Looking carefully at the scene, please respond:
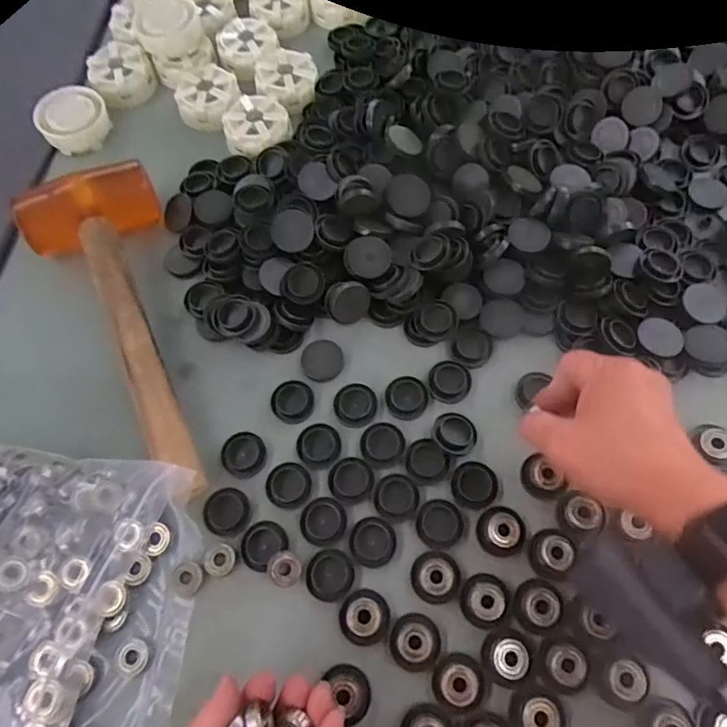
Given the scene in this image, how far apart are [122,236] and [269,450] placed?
0.733 feet

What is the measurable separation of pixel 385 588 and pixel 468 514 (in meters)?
0.07

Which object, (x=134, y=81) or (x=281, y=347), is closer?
(x=281, y=347)

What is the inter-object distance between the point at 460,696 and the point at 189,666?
168mm

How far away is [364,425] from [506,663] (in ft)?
0.58

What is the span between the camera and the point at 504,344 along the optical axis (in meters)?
0.42

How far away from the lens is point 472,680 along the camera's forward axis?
330 mm

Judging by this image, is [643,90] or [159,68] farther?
[159,68]

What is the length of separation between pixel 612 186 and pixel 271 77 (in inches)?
13.07

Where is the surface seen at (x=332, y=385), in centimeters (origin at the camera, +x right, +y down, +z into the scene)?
(-2.4, 1.7, 42.3)

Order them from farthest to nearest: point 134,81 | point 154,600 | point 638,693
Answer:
point 134,81, point 154,600, point 638,693

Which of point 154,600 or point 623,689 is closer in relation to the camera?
point 623,689

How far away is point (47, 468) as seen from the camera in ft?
1.20

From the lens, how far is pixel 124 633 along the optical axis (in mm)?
355

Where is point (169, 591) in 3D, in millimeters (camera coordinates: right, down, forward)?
(-128, 151, 366)

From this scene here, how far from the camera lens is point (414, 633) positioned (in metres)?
0.34

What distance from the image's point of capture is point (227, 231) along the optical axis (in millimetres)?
451

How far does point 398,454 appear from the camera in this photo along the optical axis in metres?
0.39

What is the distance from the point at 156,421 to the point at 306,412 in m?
0.10

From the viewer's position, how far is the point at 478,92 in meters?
0.50

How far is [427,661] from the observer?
1.122ft

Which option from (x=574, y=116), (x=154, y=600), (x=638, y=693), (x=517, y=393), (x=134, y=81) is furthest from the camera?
(x=134, y=81)

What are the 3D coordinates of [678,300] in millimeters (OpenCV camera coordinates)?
(242, -48, 423)
